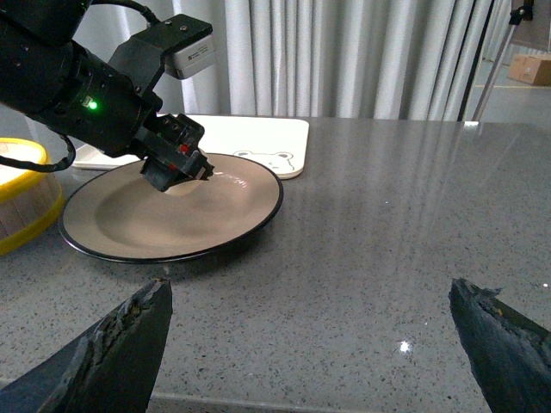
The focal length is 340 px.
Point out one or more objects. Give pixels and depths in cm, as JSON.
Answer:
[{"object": "plate", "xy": [130, 224], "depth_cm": 36.1}]

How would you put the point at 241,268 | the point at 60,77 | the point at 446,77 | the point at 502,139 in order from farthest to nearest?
1. the point at 446,77
2. the point at 502,139
3. the point at 241,268
4. the point at 60,77

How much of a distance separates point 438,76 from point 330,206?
48.7 cm

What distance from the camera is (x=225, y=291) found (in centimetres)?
30.5

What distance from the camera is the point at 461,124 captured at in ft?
2.440

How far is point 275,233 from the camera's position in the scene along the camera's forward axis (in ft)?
1.264

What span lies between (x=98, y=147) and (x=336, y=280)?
23.1 cm

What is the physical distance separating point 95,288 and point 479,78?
2.724 feet

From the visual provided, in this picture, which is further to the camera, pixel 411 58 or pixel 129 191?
pixel 411 58

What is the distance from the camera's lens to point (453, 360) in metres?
0.245

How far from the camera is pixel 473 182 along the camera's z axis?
1.634 ft

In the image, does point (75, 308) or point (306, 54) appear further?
point (306, 54)

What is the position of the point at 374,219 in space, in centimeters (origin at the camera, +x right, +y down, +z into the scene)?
(11.8, 1.1, 41.0)

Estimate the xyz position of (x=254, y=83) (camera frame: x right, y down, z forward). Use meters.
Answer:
(-0.049, -0.290, 0.777)

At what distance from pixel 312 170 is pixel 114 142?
32.8 centimetres

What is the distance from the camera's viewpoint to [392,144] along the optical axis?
25.23 inches

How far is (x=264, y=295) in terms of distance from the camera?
0.301 metres

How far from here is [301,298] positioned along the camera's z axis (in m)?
0.298
